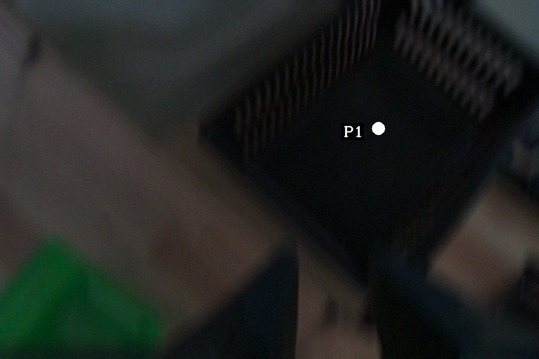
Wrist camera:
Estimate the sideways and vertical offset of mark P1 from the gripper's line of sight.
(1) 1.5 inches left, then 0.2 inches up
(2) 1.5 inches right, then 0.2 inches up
2
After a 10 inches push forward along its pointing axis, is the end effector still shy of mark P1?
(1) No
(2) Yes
1
